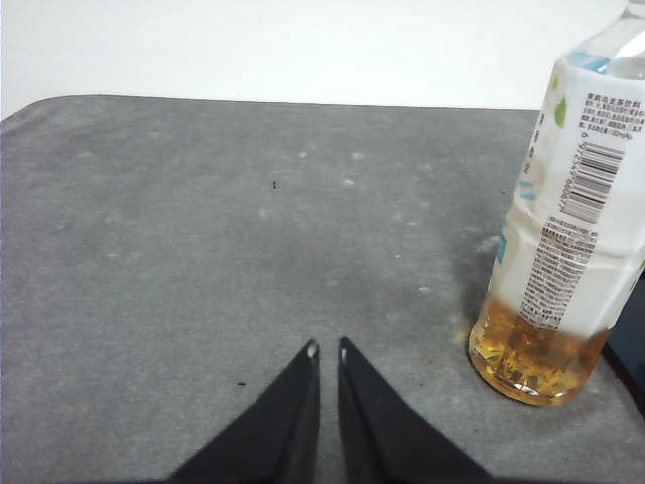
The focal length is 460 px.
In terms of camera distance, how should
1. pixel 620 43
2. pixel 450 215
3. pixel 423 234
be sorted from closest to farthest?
pixel 620 43 < pixel 423 234 < pixel 450 215

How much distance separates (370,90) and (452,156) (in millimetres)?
204

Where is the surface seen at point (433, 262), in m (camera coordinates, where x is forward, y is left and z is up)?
(0.362, -0.082, -0.016)

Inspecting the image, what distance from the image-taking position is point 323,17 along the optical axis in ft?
2.043

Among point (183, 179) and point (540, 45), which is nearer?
point (183, 179)

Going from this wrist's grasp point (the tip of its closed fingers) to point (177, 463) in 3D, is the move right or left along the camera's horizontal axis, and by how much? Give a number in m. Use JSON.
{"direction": "left", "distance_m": 0.072}

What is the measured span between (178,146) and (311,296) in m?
0.301

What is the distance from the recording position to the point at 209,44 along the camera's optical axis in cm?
63.2

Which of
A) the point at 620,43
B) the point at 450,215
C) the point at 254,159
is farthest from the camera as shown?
the point at 254,159

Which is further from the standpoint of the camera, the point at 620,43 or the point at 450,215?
the point at 450,215

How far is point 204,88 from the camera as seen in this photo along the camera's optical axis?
2.178 ft

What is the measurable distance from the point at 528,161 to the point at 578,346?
0.097 m

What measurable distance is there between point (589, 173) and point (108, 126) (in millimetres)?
553

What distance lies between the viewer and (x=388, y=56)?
65.8 centimetres

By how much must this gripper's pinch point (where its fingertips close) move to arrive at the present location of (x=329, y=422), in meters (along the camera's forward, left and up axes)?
(0.114, 0.002, -0.063)

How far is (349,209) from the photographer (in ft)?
1.396

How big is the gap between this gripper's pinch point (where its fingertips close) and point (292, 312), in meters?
0.185

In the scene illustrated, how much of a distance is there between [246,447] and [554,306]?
0.191 meters

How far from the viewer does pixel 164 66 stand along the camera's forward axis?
64.4 cm

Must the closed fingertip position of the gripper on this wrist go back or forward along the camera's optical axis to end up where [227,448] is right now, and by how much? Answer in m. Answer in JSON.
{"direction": "back", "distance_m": 0.049}

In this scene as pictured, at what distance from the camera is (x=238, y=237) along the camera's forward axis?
376mm

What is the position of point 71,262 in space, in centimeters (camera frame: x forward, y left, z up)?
(33.8, 19.0, -1.5)

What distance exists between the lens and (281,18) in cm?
62.0

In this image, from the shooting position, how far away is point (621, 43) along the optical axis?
170 millimetres

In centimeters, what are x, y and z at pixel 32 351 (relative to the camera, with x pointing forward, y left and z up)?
(26.6, 17.2, -6.3)

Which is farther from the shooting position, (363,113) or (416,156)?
(363,113)

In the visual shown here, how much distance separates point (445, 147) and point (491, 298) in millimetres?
355
